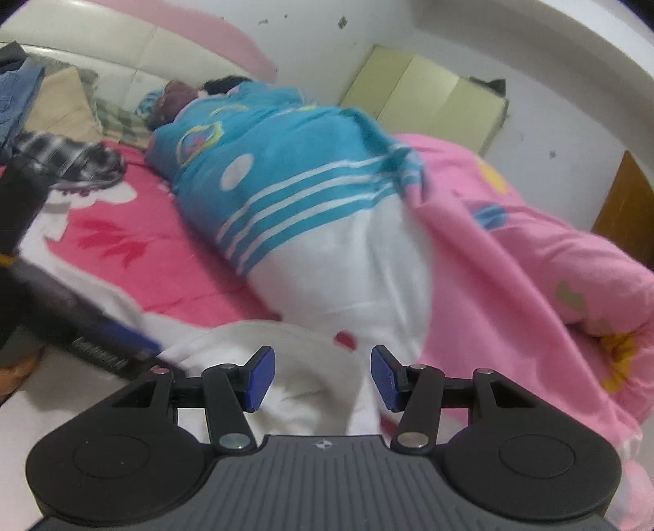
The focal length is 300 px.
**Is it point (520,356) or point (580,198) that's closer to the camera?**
point (520,356)

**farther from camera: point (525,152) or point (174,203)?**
point (525,152)

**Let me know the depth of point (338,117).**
14.7 inches

